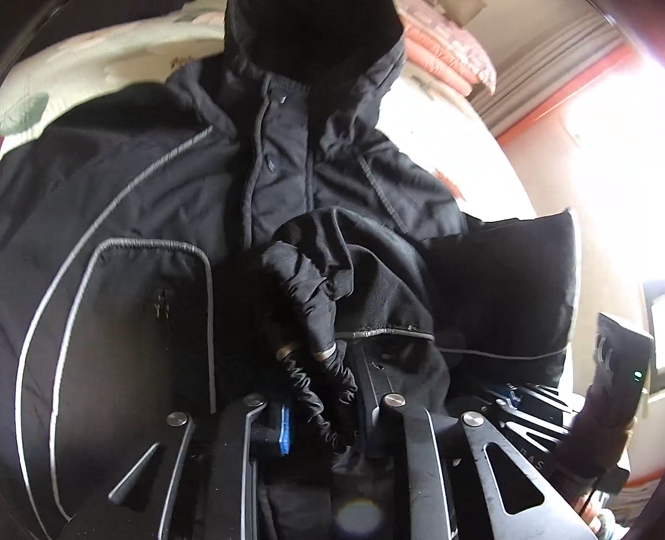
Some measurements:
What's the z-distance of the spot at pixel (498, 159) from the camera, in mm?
Somewhere near 548 mm.

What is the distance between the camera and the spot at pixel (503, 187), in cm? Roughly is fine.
Roughly 44 cm.

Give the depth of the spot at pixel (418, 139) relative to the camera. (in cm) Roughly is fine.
Maybe 29 cm.

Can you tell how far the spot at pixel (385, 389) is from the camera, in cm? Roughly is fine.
Somewhere near 8 cm.

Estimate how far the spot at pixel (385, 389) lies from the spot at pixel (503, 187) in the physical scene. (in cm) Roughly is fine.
Just about 58 cm.

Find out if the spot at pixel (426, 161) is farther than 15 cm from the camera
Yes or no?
yes

